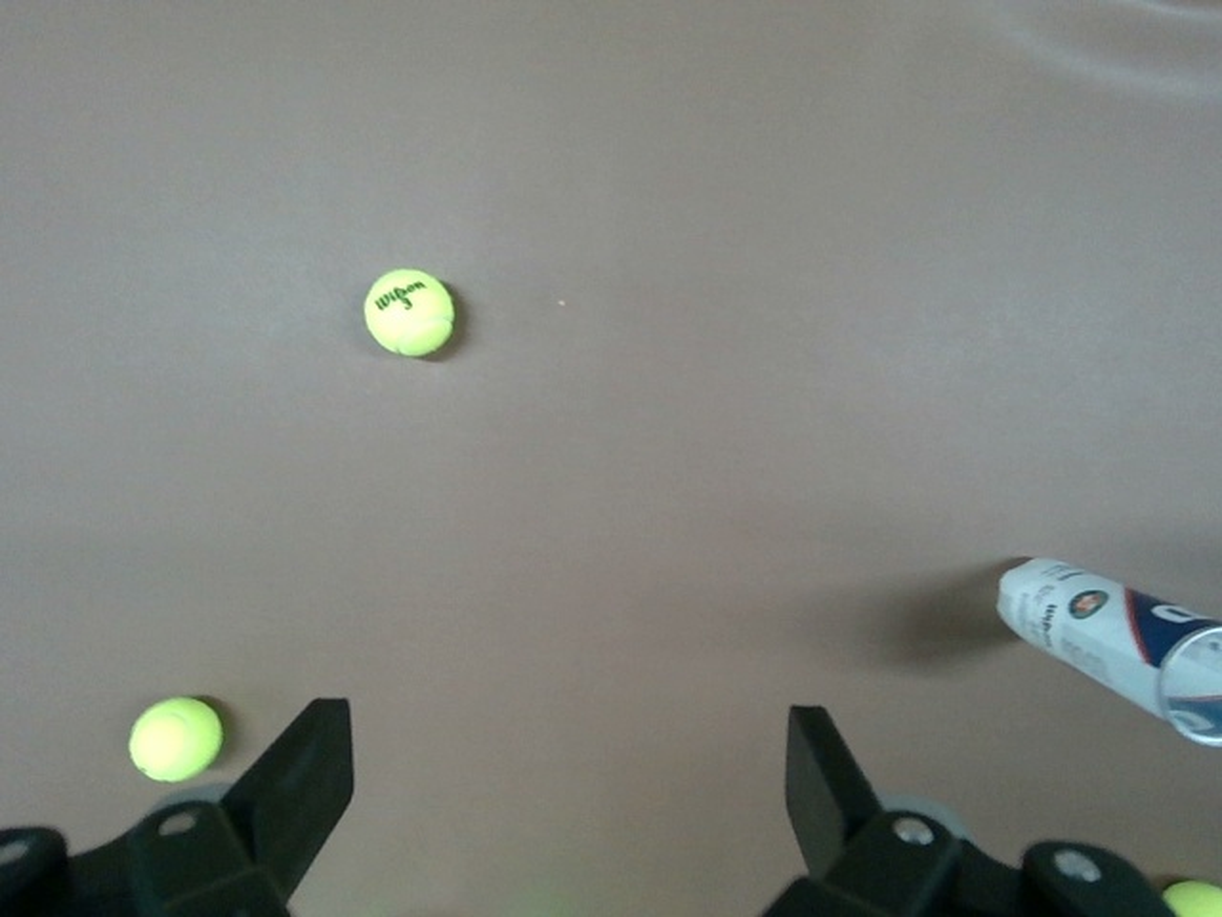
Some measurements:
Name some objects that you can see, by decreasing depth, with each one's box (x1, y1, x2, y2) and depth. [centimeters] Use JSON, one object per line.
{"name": "yellow tennis ball", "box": [130, 697, 223, 781], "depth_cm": 60.8}
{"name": "yellow tennis ball", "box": [365, 269, 454, 357], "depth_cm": 56.8}
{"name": "white cylindrical can", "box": [999, 558, 1222, 747], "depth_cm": 45.4}

